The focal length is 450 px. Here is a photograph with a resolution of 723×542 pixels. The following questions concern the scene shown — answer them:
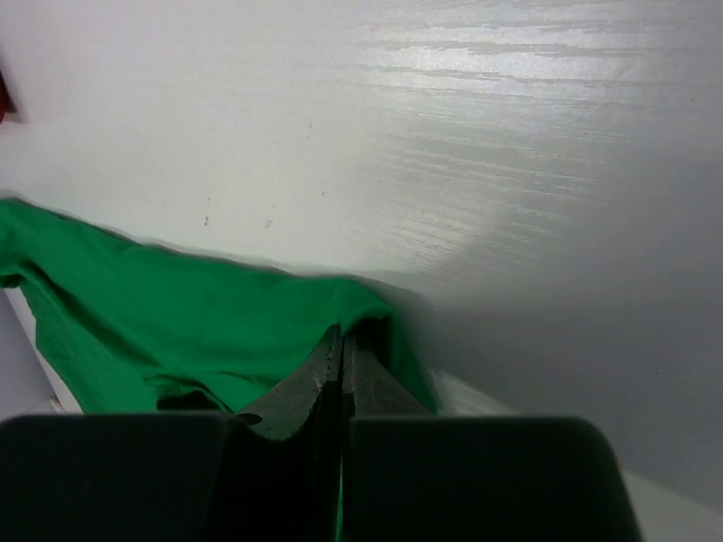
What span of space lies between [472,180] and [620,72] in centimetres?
3.8

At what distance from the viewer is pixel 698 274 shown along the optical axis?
0.087 metres

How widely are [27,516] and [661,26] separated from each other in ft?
0.345

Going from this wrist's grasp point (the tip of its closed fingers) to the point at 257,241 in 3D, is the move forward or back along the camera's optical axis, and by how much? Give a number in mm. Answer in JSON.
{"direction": "forward", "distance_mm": 32}

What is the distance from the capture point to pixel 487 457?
0.032 meters

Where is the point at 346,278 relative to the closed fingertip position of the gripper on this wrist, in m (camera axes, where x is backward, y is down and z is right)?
(-0.006, -0.018, -0.001)

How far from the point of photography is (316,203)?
0.150 m

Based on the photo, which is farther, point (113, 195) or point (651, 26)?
point (113, 195)

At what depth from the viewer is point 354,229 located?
14.3cm

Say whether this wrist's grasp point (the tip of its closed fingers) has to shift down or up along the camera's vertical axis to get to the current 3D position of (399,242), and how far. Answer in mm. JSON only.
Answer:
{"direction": "up", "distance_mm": 29}

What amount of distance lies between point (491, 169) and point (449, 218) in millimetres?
18

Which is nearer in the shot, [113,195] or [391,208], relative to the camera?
[391,208]

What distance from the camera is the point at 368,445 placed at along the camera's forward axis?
3.3cm

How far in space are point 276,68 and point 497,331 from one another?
10.3cm

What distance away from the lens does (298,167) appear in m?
0.148

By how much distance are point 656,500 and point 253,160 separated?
160mm

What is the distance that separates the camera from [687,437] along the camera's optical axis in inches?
3.96

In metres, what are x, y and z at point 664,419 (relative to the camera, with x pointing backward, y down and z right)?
(-0.102, 0.034, 0.070)

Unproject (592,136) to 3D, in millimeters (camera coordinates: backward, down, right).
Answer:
(-89, -28, 46)

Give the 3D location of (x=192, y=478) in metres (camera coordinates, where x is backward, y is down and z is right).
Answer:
(-0.031, 0.014, -0.012)

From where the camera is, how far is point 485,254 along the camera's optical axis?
0.116m

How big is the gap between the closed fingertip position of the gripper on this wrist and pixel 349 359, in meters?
0.040

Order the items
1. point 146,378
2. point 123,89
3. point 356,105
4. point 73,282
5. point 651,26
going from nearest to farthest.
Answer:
point 651,26
point 356,105
point 123,89
point 146,378
point 73,282

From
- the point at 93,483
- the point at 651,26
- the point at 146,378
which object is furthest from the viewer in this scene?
the point at 146,378

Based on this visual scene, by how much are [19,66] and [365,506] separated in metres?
0.354

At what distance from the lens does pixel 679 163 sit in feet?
0.268

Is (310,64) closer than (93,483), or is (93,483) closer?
(93,483)
